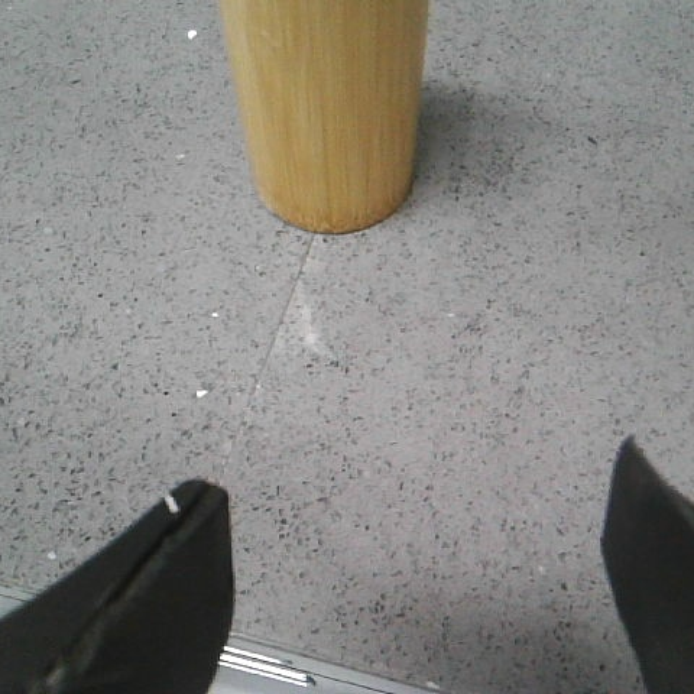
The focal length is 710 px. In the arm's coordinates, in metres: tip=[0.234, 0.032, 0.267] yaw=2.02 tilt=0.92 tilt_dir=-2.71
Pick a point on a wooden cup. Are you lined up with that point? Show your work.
Wooden cup: pixel (324, 109)
Where the gripper would land if it went straight down: (408, 662)
Offset right in the picture: about -0.031 m
Offset up in the picture: about 0.184 m
Picture right, in the arm's axes = (cos(yaw), sin(yaw)) = (cos(2.02), sin(2.02)) = (-0.434, 0.901)
Picture up, in the arm's axes = (-sin(yaw), cos(yaw)) = (-0.901, -0.434)
Move = offset right * picture right + offset up * picture up = -0.031 * (-0.434, 0.901) + 0.184 * (-0.901, -0.434) = (-0.152, -0.108) m
Goal = tip + move = (0.234, 0.032) + (-0.152, -0.108) = (0.082, -0.076) m
Distance to move = sqrt((-0.152)^2 + (-0.108)^2) = 0.186 m
Lined up (within 0.02 m)? 0.186 >= 0.02, so no
